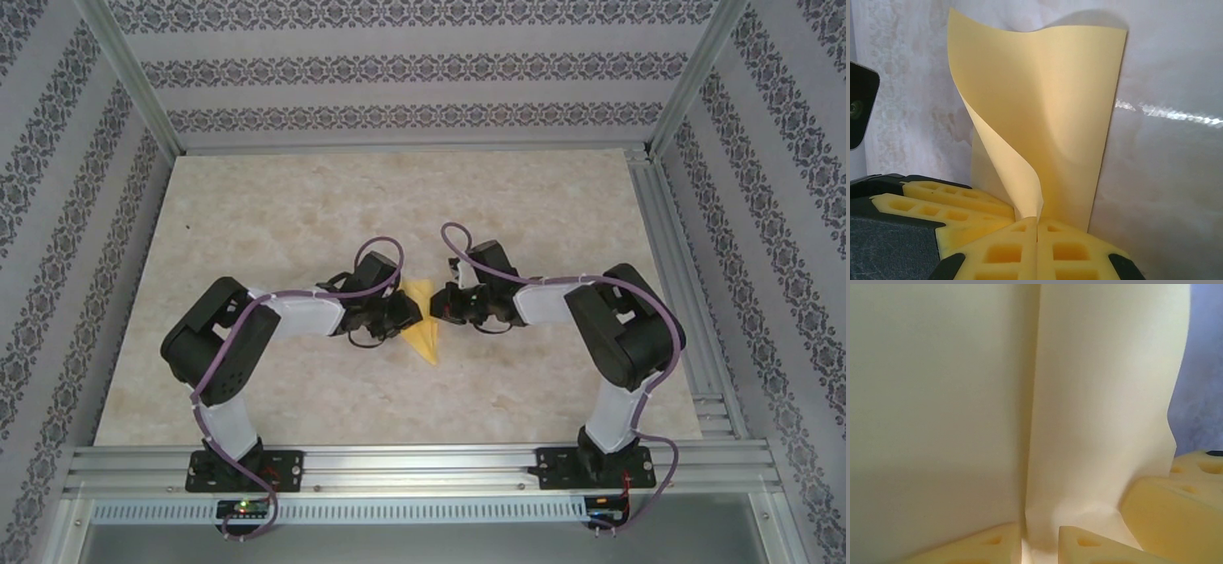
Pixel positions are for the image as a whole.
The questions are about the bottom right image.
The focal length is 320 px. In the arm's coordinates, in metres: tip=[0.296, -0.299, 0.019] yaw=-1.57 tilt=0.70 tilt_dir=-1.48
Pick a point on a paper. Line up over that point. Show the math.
Paper: at (930, 388)
Where the gripper would land: (1034, 534)
Offset right in the image: about -0.025 m
Offset up in the image: about 0.050 m
Image right, in the arm's axes = (cos(yaw), sin(yaw)) = (cos(-1.57), sin(-1.57)) = (0.001, -1.000)
Image up, in the arm's axes = (-sin(yaw), cos(yaw)) = (1.000, 0.001)
Move = offset right * image right + offset up * image up = -0.025 * (0.001, -1.000) + 0.050 * (1.000, 0.001) = (0.050, 0.025) m
Target = tip + move = (0.296, -0.299) + (0.050, 0.025) = (0.346, -0.274) m
Distance to move = sqrt(0.050^2 + 0.025^2) = 0.056 m
Lined up before the move (within 0.02 m)? 0.056 >= 0.02, so no
